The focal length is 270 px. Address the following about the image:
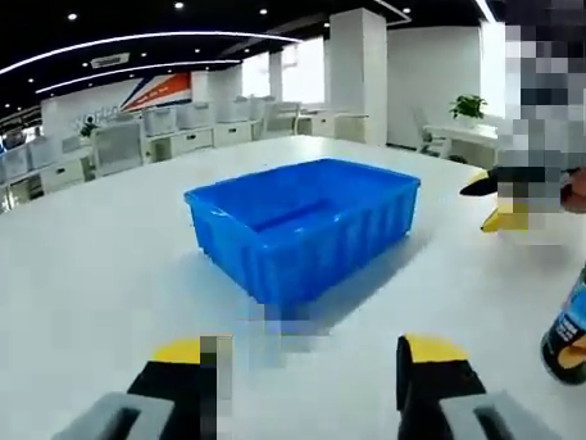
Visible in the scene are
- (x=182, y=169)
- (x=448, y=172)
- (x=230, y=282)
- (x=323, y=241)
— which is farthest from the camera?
(x=182, y=169)

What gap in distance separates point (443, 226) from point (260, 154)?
0.635 metres

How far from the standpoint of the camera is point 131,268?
27.7 centimetres

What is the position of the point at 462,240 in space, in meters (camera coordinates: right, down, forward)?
(0.220, 0.029, 0.303)

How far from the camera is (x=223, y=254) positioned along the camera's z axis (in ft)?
0.826

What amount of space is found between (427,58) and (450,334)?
5.157 meters

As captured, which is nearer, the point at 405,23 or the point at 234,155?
the point at 234,155

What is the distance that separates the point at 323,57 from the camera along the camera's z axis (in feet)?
15.532

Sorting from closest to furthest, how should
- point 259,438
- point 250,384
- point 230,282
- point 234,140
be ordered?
1. point 259,438
2. point 250,384
3. point 230,282
4. point 234,140

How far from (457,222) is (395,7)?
4805 millimetres

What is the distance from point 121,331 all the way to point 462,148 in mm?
2656

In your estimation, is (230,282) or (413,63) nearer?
(230,282)

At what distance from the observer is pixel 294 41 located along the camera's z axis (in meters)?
5.040

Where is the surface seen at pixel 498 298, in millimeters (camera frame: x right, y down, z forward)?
(197, 78, 198)

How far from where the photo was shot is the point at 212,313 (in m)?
0.218

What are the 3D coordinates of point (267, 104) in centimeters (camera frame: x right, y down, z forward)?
(-26.2, -113.0, 248.1)

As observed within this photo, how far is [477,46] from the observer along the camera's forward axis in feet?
9.838

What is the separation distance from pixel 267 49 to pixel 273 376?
679.4 cm

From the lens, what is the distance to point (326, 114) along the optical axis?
3030 mm

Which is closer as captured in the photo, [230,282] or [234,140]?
[230,282]

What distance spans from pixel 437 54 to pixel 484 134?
3.029 metres

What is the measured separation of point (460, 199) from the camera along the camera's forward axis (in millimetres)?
432

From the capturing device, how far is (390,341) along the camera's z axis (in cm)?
17.9
